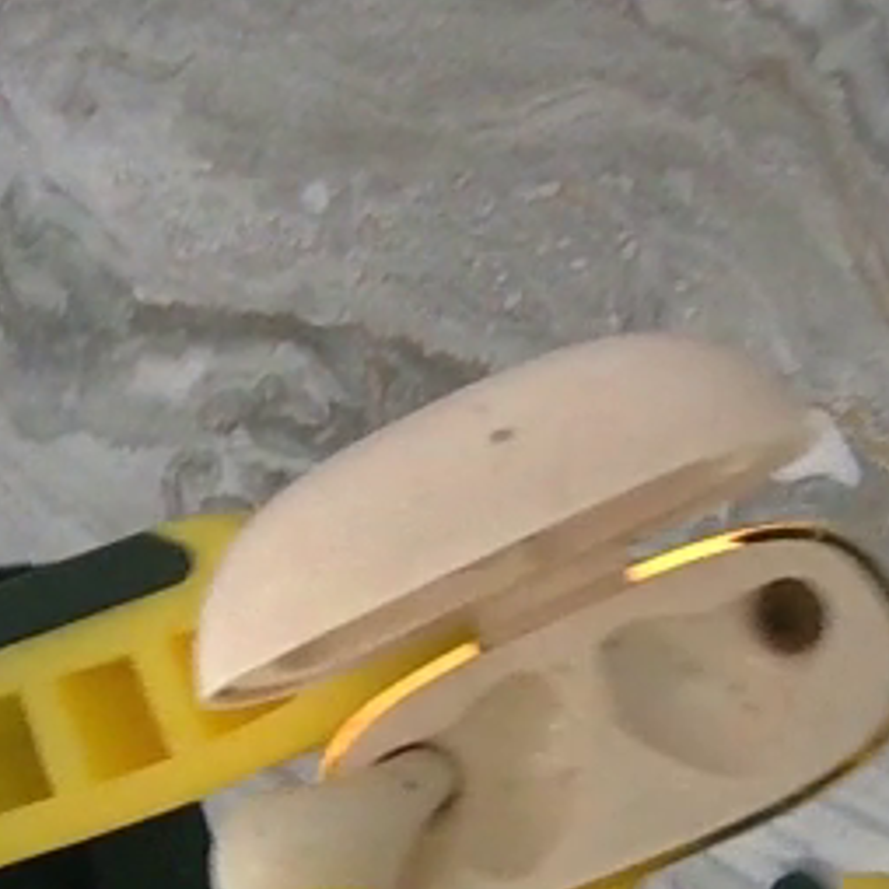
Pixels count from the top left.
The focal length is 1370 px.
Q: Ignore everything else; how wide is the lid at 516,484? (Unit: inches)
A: Probably around 0.7 in.
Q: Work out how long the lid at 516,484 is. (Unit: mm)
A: 52 mm or so.
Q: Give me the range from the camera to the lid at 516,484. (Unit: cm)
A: It's about 10.9 cm away.
